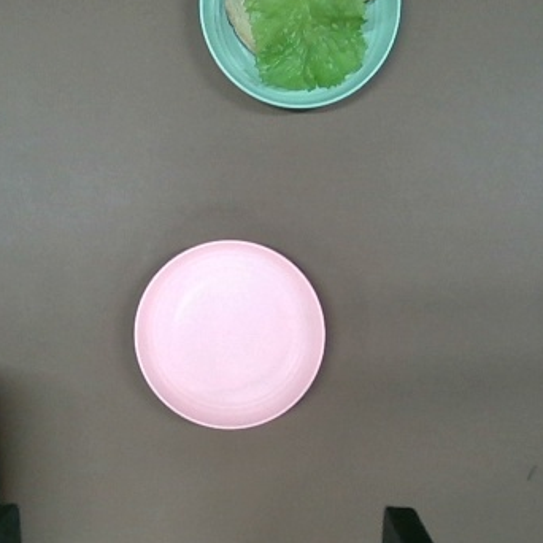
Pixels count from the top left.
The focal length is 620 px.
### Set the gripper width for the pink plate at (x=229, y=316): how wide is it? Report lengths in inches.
7.9 inches.

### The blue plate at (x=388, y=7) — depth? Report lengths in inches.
24.0 inches.

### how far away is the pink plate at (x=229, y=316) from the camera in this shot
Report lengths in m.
0.662 metres.

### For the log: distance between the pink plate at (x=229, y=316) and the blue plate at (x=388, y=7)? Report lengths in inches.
13.9 inches.

